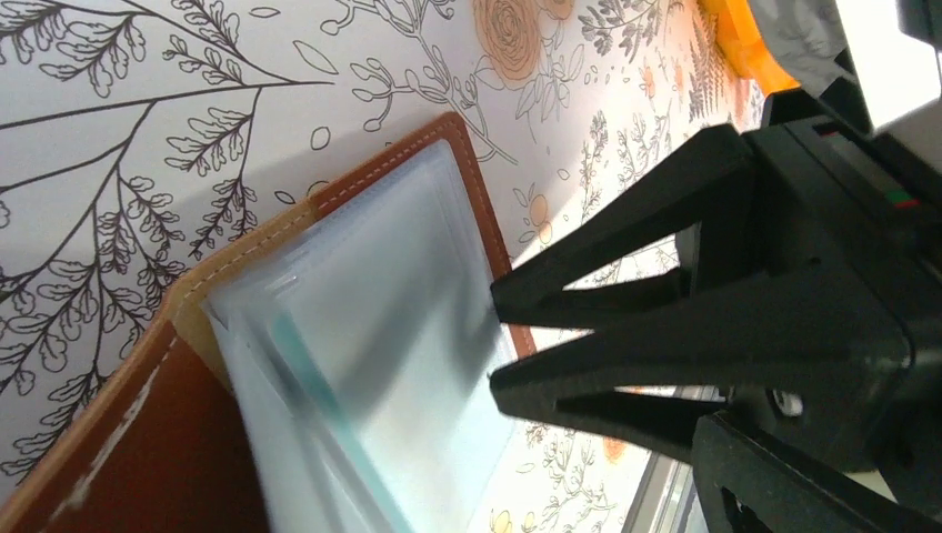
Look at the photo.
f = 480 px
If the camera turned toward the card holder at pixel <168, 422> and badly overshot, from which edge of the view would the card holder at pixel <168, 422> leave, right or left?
right

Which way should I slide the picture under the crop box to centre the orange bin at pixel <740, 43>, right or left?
left

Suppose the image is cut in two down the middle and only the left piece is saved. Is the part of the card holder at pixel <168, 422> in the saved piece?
yes

